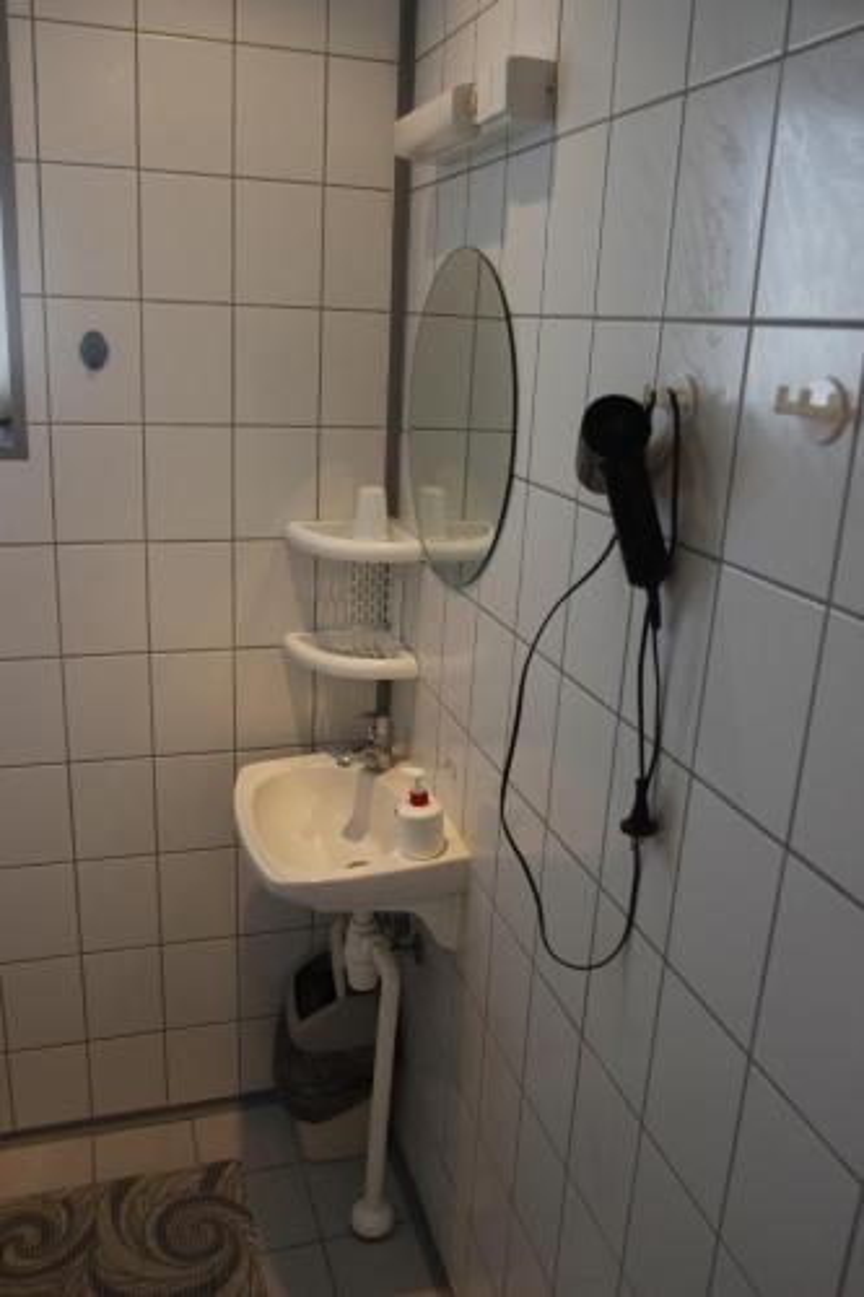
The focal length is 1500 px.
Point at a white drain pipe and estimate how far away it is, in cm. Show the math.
Location: (385, 971)
Endpoints: (372, 916), (377, 1236)
Span in the image = √((377 − 372)² + (1236 − 916)²) = 320 px
Real span ≈ 57.6 cm
Depth = focal length × real span ÷ span in the image = 1500 × 57.6 ÷ 320 = 270.0 cm
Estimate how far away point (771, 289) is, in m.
1.611
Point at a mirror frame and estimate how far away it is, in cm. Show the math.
Location: (515, 416)
Endpoints: (465, 587), (470, 245)
Span in the image = √((470 − 465)² + (587 − 245)²) = 342 px
Real span ≈ 53.3 cm
Depth = focal length × real span ÷ span in the image = 1500 × 53.3 ÷ 342 = 233.8 cm
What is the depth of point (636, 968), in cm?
188.8
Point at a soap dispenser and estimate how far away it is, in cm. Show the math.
Location: (419, 821)
Endpoints: (416, 766), (424, 859)
Span in the image = √((424 − 416)² + (859 − 766)²) = 93 px
Real span ≈ 15.2 cm
Depth = focal length × real span ÷ span in the image = 1500 × 15.2 ÷ 93 = 245.2 cm
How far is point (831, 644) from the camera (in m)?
1.557
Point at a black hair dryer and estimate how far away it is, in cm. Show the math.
Location: (624, 483)
Endpoints: (603, 398), (652, 590)
Span in the image = √((652 − 603)² + (590 − 398)²) = 198 px
Real span ≈ 23.1 cm
Depth = focal length × real span ÷ span in the image = 1500 × 23.1 ÷ 198 = 175.0 cm
